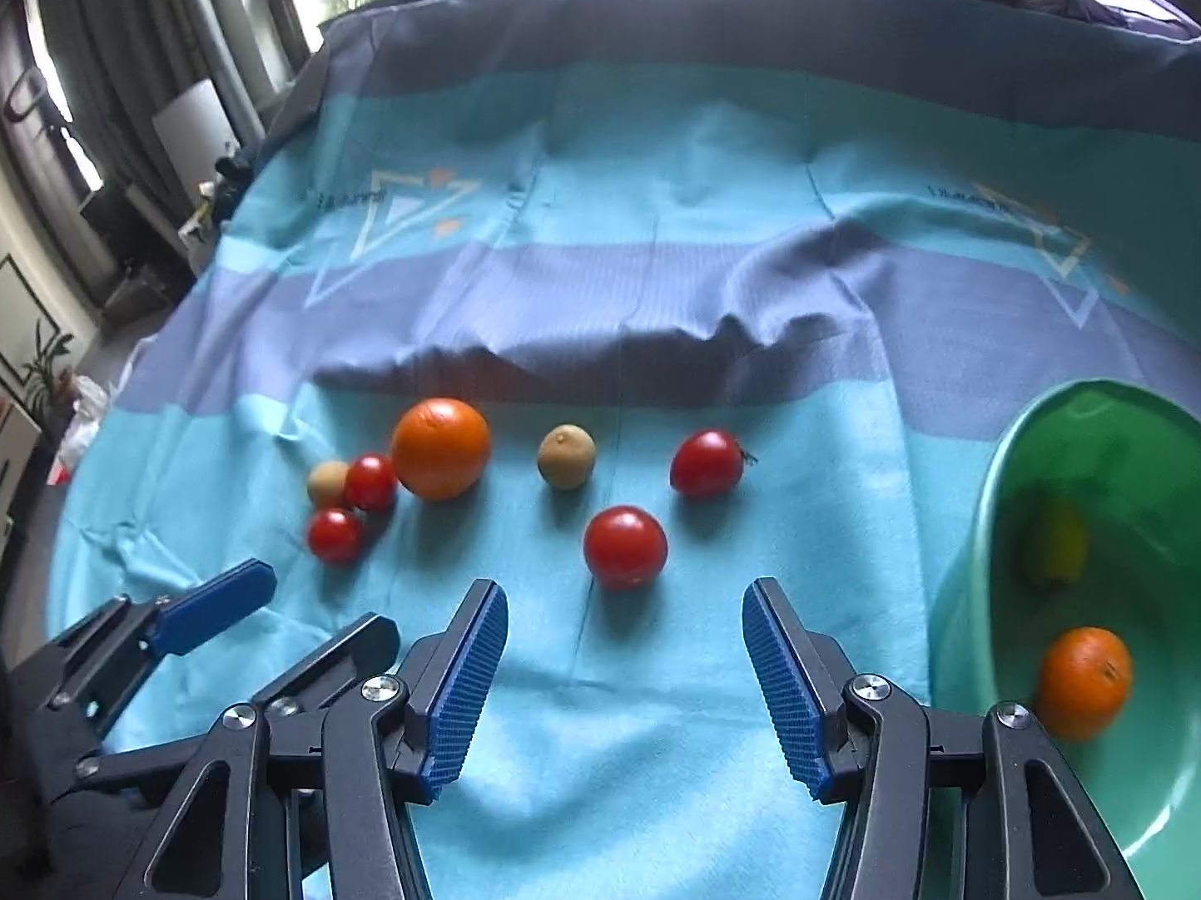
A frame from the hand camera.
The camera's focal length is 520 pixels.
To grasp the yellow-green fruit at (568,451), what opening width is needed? 2.4 cm.
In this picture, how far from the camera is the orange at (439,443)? 20.4 cm.
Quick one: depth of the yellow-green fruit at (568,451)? 21.4 cm.
